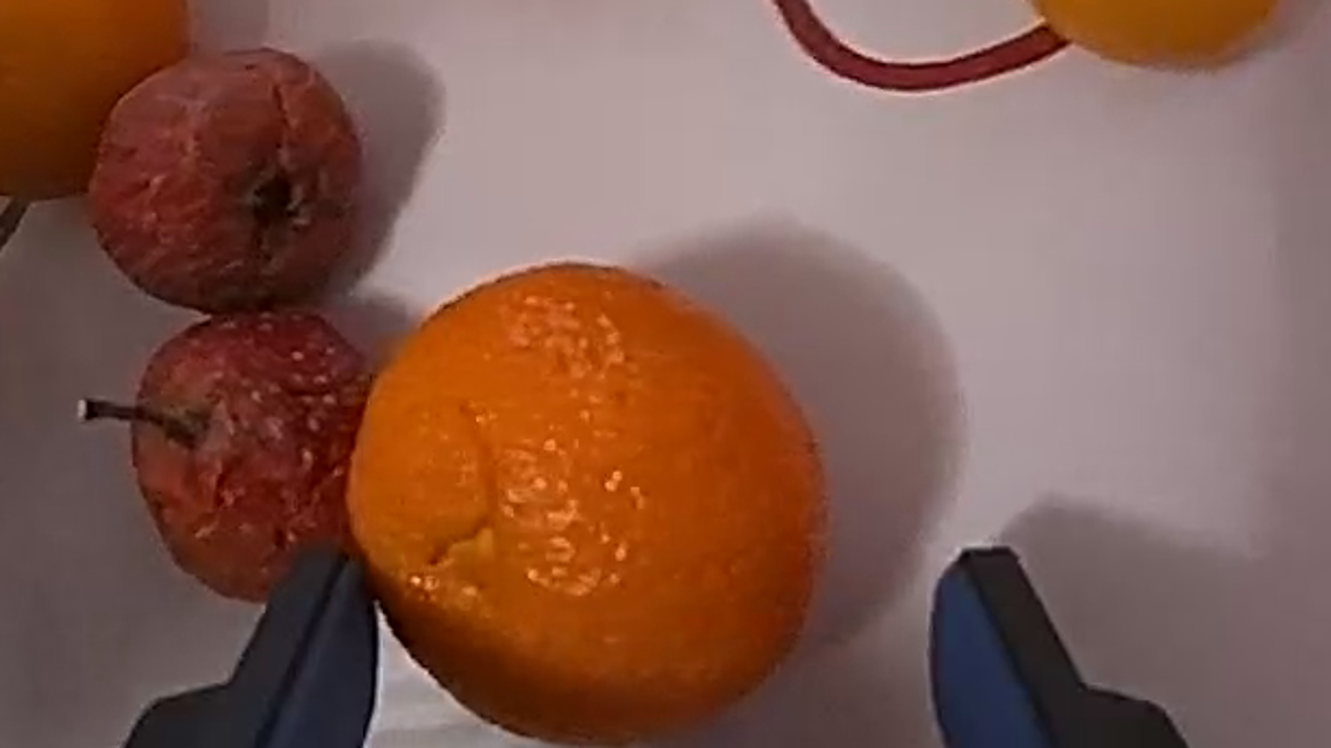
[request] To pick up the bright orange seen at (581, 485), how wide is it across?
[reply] About 0.039 m.
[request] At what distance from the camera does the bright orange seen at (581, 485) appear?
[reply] About 0.104 m.
